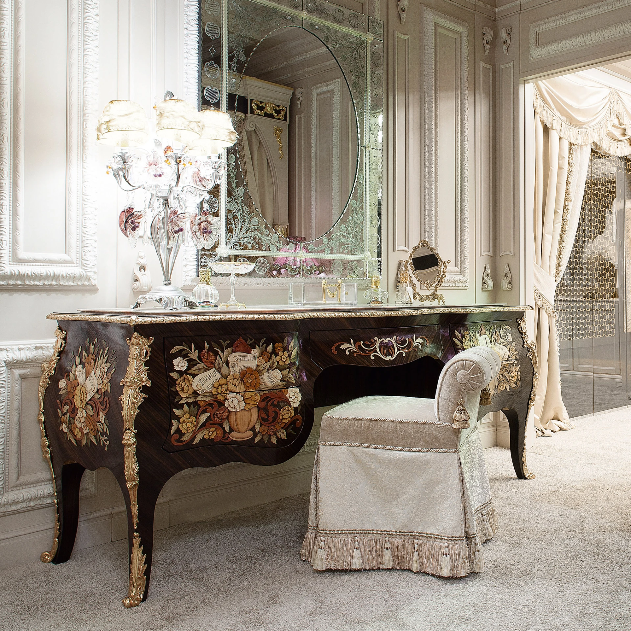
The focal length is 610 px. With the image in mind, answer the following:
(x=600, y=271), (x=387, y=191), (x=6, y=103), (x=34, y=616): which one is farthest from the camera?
(x=600, y=271)

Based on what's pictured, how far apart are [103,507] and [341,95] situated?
7.48 ft

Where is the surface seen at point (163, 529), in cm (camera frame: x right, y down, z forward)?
(-63, 89, 252)

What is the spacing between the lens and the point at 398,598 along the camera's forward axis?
1.89m

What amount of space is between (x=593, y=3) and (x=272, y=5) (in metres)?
1.97

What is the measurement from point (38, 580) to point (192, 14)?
2.28 meters

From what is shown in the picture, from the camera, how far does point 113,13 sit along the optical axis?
2385mm

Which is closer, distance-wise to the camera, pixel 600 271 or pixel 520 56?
pixel 520 56

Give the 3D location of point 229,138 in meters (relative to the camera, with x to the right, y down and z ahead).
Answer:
(-0.33, -0.67, 2.31)

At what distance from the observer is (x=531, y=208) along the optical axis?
399cm

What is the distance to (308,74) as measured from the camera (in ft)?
9.87

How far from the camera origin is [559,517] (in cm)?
259

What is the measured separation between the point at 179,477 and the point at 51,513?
52 centimetres

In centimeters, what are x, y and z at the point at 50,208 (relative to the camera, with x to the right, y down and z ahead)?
(-98, -40, 225)

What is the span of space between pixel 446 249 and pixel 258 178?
1.43 meters

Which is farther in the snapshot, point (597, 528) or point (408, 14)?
point (408, 14)

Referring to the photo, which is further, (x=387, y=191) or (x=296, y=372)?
(x=387, y=191)

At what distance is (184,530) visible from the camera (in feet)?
8.23

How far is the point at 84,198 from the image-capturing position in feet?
7.60

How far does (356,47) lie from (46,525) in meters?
2.70

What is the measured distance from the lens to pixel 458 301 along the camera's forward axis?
378cm

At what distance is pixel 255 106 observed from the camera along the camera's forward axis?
2.79 m

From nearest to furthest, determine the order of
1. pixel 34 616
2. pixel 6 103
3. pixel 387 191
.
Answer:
1. pixel 34 616
2. pixel 6 103
3. pixel 387 191
